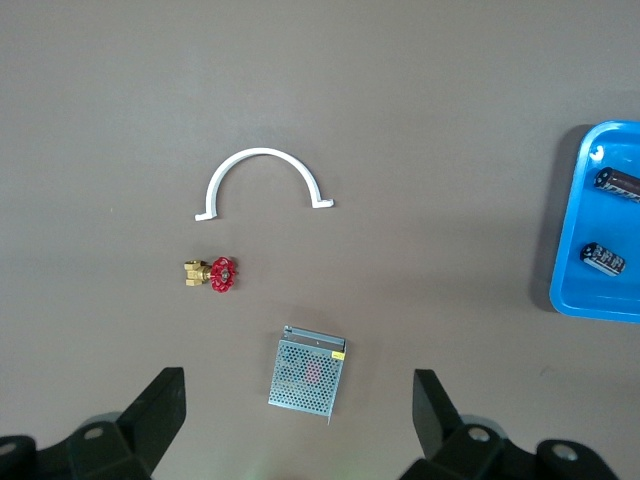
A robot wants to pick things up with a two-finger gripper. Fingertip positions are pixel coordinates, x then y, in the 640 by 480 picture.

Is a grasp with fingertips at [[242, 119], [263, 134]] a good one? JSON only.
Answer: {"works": false, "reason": "misses"}

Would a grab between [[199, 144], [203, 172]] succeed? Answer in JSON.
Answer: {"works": false, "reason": "misses"}

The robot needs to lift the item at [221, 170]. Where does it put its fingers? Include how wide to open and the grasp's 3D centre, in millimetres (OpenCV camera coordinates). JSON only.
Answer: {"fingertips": [[257, 141], [259, 162]], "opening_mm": 29, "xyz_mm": [-92, -131, 553]}

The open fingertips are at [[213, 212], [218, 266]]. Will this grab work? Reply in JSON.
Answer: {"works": false, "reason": "finger_hits_object"}

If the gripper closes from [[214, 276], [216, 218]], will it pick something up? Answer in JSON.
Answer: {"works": false, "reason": "finger_hits_object"}

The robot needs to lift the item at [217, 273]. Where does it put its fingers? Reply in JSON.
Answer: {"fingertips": [[223, 246], [228, 298]]}

